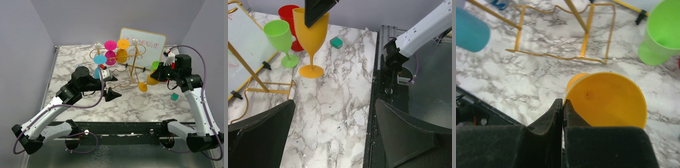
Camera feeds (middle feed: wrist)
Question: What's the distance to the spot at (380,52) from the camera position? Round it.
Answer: The range from the camera to the spot at (380,52) is 64 cm.

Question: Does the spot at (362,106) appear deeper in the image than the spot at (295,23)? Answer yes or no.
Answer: Yes

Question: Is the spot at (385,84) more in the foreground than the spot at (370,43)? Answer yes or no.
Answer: Yes

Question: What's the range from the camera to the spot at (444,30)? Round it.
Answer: The z-distance from the camera to the spot at (444,30) is 37 cm.

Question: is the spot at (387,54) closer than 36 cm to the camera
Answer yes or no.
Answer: No

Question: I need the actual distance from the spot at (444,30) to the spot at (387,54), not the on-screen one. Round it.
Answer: Taking depth into account, the spot at (444,30) and the spot at (387,54) are 16 cm apart.

